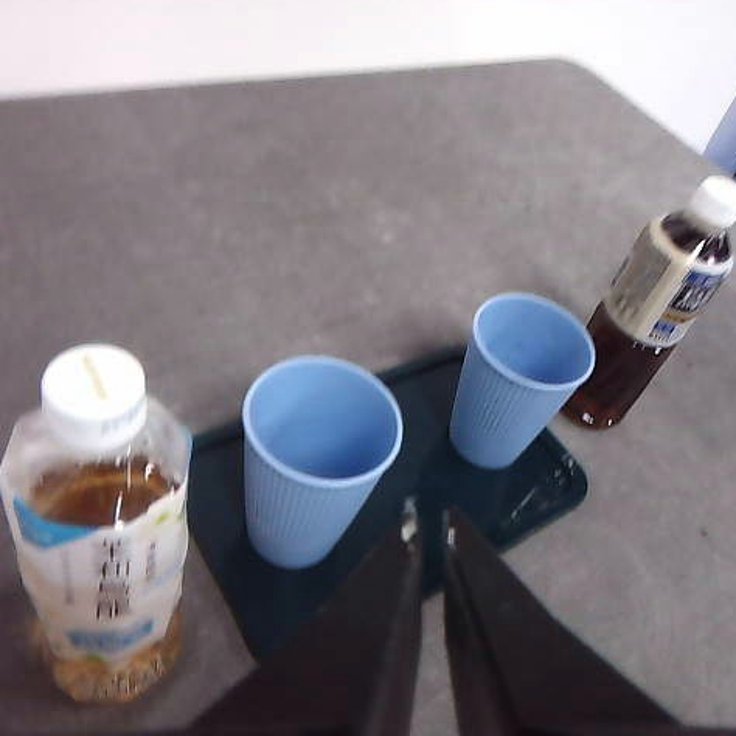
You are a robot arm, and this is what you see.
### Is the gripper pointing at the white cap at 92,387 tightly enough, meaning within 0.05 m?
no

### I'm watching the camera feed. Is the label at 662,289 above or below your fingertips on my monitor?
above

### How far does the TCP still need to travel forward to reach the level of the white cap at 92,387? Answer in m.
0.104 m

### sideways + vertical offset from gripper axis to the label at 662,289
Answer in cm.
right by 15.3 cm; down by 4.8 cm

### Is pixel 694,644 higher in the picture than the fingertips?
no

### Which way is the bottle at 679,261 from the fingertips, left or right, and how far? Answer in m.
right by 0.159 m

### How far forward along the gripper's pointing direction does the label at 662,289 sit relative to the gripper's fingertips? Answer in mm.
359 mm

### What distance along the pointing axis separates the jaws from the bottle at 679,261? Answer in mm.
350 mm

